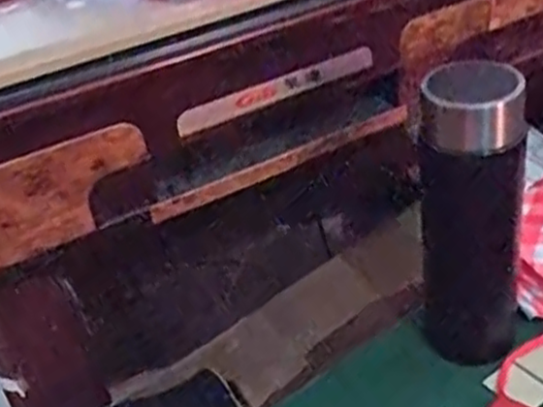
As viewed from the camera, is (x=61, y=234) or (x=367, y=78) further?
(x=367, y=78)

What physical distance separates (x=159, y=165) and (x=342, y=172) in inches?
6.02

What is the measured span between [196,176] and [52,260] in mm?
104

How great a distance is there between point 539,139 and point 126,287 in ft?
1.452

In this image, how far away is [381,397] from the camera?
510 millimetres

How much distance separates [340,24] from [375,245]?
198 mm

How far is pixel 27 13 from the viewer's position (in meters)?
0.489

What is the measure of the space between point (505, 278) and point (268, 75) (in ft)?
0.682

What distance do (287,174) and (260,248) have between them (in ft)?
0.209

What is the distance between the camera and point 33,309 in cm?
48.0

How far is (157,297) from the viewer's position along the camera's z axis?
1.719 feet

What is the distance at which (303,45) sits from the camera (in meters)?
0.469

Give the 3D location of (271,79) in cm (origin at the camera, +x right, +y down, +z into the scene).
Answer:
(0.0, -7.8, 46.8)

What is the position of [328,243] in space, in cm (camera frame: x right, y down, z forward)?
(4.5, 3.2, 58.7)

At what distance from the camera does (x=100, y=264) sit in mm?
483

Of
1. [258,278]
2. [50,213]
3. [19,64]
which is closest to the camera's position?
[19,64]

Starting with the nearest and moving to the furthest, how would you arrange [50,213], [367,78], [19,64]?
[19,64] < [50,213] < [367,78]

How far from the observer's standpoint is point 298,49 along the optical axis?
46.9 cm

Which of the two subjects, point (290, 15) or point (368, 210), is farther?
point (368, 210)

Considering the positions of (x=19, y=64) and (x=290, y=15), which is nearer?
(x=19, y=64)

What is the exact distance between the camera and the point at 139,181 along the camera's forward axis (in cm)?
45.5

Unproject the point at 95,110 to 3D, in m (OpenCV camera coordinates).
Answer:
(-0.099, -0.052, 0.413)

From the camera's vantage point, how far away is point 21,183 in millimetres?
414
